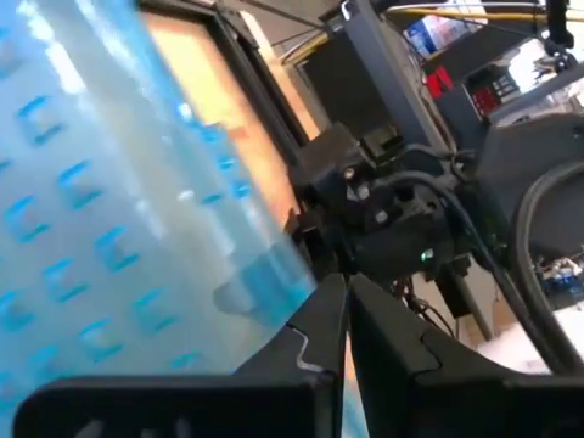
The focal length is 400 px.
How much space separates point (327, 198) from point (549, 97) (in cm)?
72.1

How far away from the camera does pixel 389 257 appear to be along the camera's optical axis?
0.797 feet

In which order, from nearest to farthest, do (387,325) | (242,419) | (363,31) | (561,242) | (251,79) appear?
1. (242,419)
2. (387,325)
3. (561,242)
4. (251,79)
5. (363,31)

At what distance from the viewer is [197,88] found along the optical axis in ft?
1.430

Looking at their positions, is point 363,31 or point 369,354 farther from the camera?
point 363,31

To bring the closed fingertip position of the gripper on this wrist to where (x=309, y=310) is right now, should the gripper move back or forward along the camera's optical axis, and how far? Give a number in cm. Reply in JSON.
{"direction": "back", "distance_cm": 2.7}

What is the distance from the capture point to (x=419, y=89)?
34.53 inches

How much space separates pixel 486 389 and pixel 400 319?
0.127 feet

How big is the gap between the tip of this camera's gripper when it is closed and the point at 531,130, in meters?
0.131

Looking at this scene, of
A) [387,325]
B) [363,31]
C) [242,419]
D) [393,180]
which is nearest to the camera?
[242,419]

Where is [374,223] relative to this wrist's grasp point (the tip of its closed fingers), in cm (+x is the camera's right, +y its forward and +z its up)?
(3.4, 12.6, 1.8)

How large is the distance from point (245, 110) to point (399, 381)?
47.6 centimetres

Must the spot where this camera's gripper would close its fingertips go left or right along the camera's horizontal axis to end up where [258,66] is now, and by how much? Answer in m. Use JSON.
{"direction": "left", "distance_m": 0.061}

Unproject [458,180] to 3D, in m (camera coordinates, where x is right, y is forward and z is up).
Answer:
(0.090, 0.209, 0.021)

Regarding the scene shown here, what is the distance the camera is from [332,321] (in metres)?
0.075

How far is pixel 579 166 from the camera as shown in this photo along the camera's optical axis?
173mm

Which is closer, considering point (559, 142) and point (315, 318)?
point (315, 318)

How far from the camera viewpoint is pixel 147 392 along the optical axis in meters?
0.035

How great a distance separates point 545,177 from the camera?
0.170m

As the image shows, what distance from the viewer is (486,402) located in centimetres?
3.7

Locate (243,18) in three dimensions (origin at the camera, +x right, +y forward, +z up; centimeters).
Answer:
(-7.1, 59.0, 29.7)

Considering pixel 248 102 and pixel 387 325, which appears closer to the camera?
pixel 387 325

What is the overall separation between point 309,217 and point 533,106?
0.689m

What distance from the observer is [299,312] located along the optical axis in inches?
3.19

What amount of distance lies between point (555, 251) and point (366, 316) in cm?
14.2

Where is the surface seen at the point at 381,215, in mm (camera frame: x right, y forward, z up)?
(54, 234, 2)
